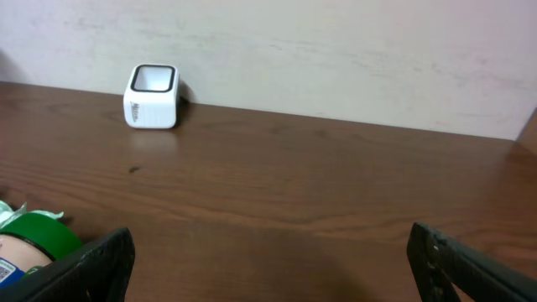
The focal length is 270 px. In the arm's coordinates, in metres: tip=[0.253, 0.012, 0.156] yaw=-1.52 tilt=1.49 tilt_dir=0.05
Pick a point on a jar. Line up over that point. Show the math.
Jar: pixel (38, 240)
Spot straight below the gripper: below the picture
Error right in the picture ≈ -0.168 m
Error up in the picture ≈ 0.079 m
Picture right, in the arm's axes = (cos(yaw), sin(yaw)) = (cos(-1.52), sin(-1.52)) = (0.051, -0.999)
Picture up, in the arm's axes = (-sin(yaw), cos(yaw)) = (0.999, 0.051)
Move = error right × picture right + error up × picture up = -0.168 × (0.051, -0.999) + 0.079 × (0.999, 0.051) = (0.070, 0.172) m
Target = tip + move = (0.253, 0.012) + (0.070, 0.172) = (0.323, 0.184) m
Distance to move = √(0.070² + 0.172²) = 0.186 m
Already lined up (within 0.02 m)? 0.186 ≥ 0.02, so no
